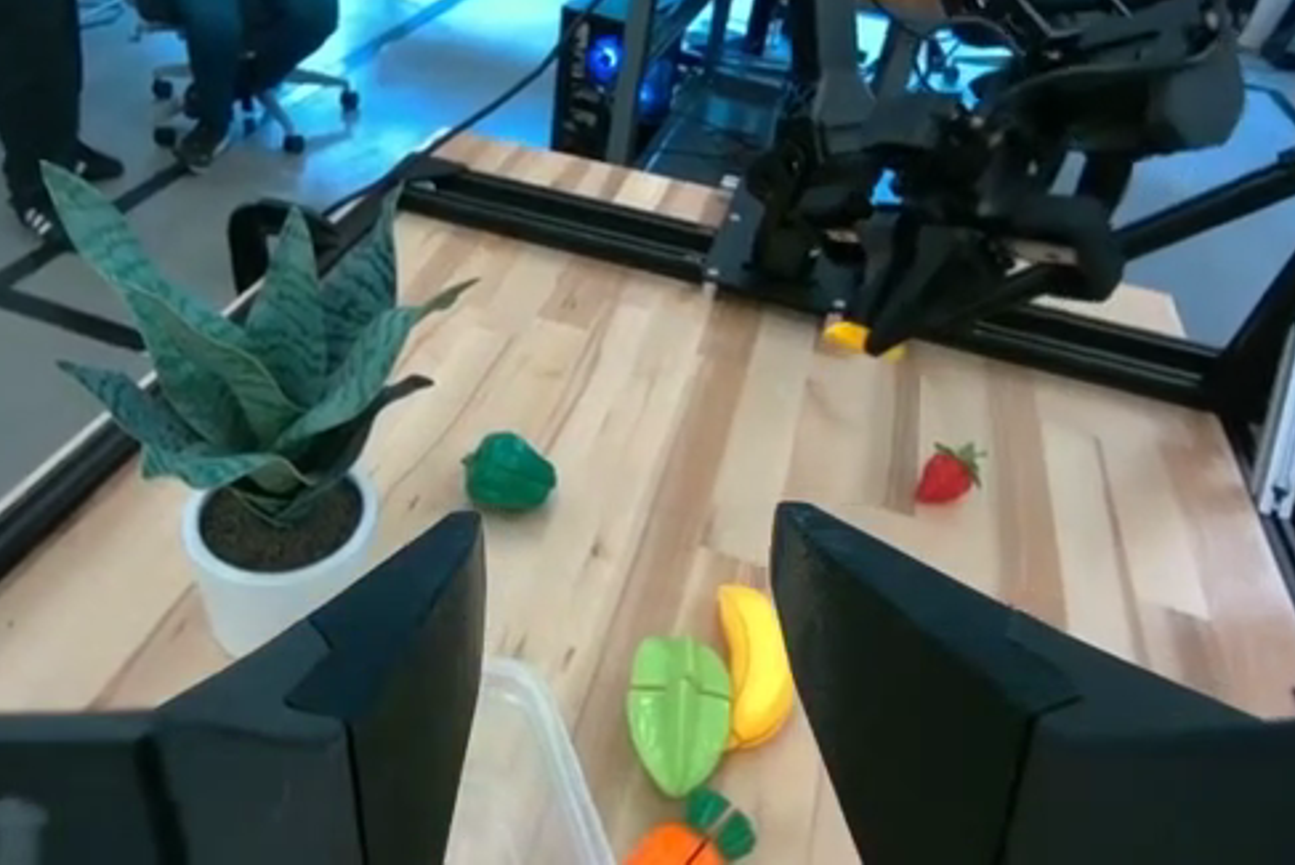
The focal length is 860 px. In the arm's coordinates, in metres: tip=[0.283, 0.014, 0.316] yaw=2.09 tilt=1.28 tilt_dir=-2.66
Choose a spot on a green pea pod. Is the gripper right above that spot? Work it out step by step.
Green pea pod: pixel (682, 682)
Where the gripper would land: below the image
Offset right in the image ≈ 0.089 m
Offset up in the image ≈ 0.176 m
Image right, in the arm's axes = (cos(yaw), sin(yaw)) = (cos(2.09), sin(2.09)) = (-0.496, 0.868)
Image up, in the arm's axes = (-sin(yaw), cos(yaw)) = (-0.868, -0.496)
Move = offset right · image right + offset up · image up = 0.089 · (-0.496, 0.868) + 0.176 · (-0.868, -0.496) = (-0.197, -0.010) m
Goal = tip + move = (0.283, 0.014) + (-0.197, -0.010) = (0.086, 0.004) m
Length of the move = √((-0.197)² + (-0.010)²) = 0.197 m
Lined up (within 0.02 m)? 0.197 ≥ 0.02, so no
